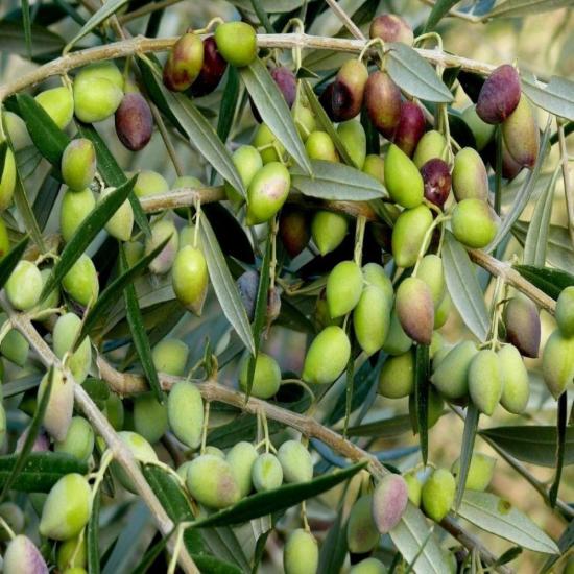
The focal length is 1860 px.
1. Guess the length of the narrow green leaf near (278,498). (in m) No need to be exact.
0.05 meters
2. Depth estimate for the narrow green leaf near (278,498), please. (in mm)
548 millimeters
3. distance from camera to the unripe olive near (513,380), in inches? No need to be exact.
24 inches
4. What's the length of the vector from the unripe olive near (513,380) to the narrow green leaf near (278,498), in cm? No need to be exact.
11 centimeters
